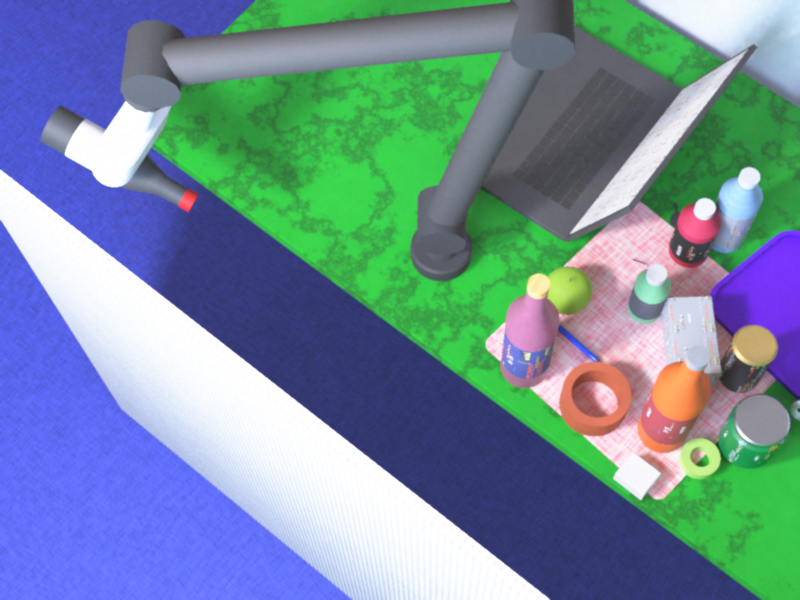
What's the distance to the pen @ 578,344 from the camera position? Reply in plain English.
The camera is 206 cm from the pen @ 578,344.
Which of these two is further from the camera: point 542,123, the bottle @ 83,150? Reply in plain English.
Looks like point 542,123.
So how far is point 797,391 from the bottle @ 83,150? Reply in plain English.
Roughly 112 cm.
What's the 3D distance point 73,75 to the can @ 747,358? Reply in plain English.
206 cm
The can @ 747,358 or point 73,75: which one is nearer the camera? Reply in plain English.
Looks like the can @ 747,358.
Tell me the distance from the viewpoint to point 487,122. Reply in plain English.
Point 487,122 sits about 173 cm away.
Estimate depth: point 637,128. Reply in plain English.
Depth: 222 cm.
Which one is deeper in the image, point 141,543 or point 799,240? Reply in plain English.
Point 141,543 is more distant.
